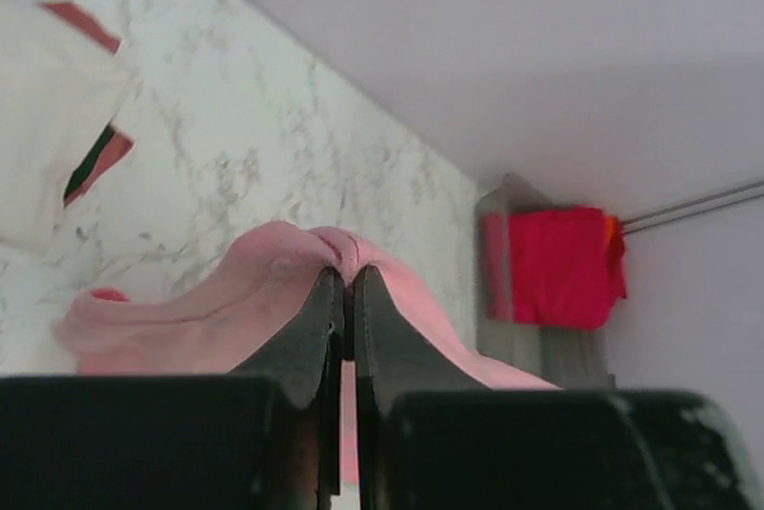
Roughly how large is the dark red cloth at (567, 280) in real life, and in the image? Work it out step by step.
Real size ≈ 21.7 cm
Edges: (565, 211), (570, 327)
Apparent size = √((570 − 565)² + (327 − 211)²) = 116 px
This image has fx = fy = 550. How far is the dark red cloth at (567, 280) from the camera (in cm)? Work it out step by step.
Distance from the camera = focal length × real size ÷ apparent size = 550 × 21.7 ÷ 116 = 102.9 cm
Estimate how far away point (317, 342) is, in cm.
8.9
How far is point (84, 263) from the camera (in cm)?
51.2
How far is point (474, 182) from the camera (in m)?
1.048
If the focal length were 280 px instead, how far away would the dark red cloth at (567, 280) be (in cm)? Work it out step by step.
Distance from the camera = focal length × real size ÷ apparent size = 280 × 21.7 ÷ 116 = 52.4 cm
